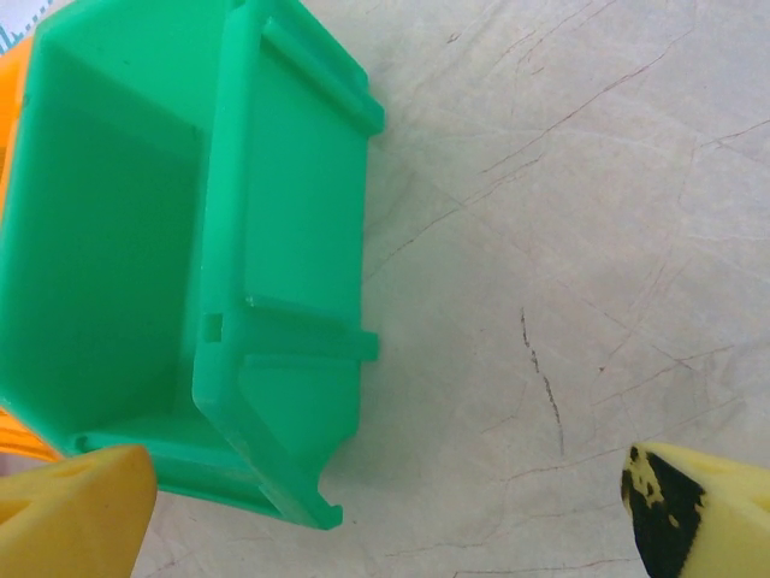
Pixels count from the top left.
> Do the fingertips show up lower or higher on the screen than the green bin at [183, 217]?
Lower.
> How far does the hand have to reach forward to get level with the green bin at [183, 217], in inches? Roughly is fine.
6 inches.
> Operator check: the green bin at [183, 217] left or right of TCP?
Left.
